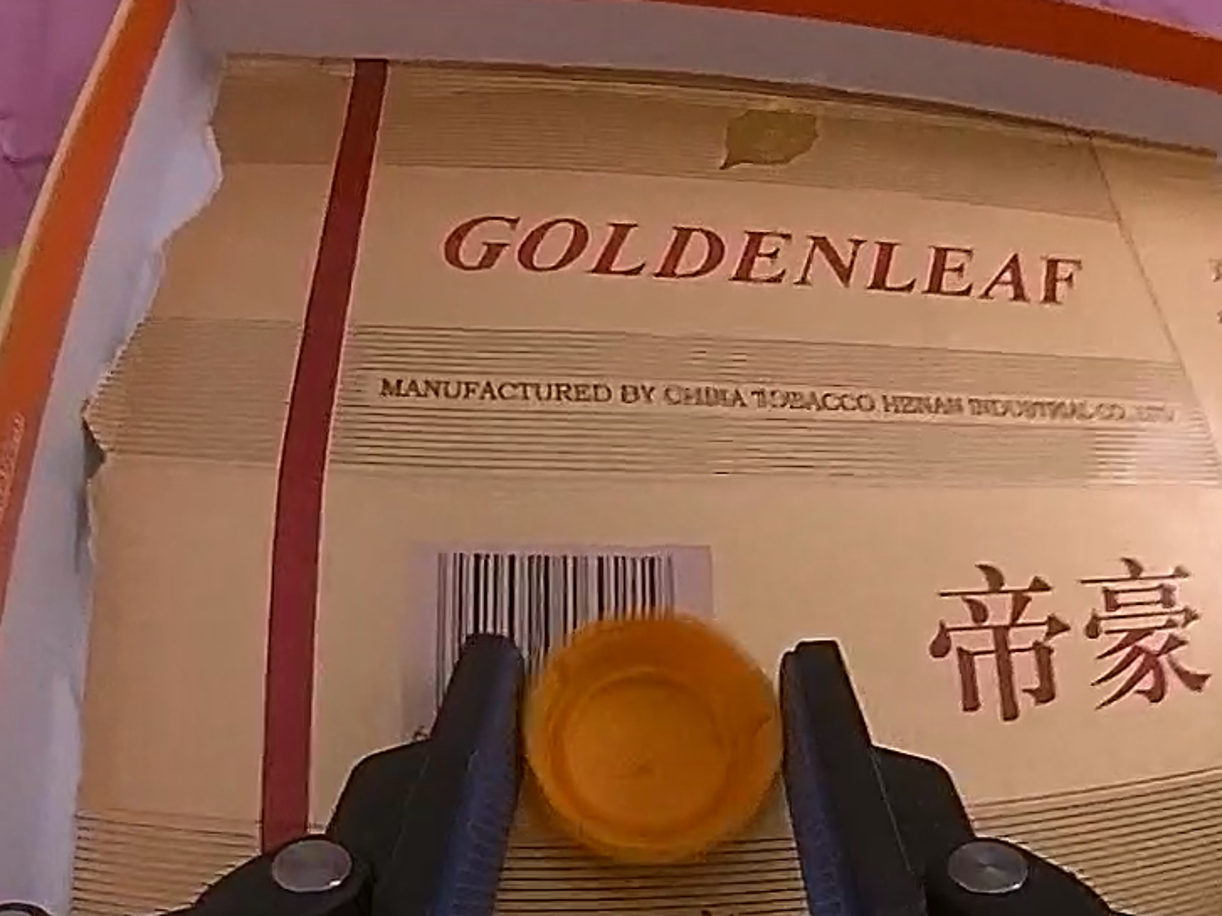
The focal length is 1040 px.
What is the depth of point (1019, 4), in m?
0.18
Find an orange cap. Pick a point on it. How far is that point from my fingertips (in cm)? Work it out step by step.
Where the fingertips would meet: pixel (657, 671), depth ≈ 13.1 cm
Orange cap: pixel (646, 731), depth ≈ 11.6 cm
Forward = object depth - fingertip depth = 11.6 - 13.1 = -1.5 cm
Right of the fingertips ≈ -0.1 cm
Down from the fingertips ≈ 0.4 cm
Straight-line distance = √(forward² + right² + down²) = √((-1.5)² + (-0.1)² + 0.4²) = 1.6 cm
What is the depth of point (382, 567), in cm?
13.0
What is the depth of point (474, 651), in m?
0.11
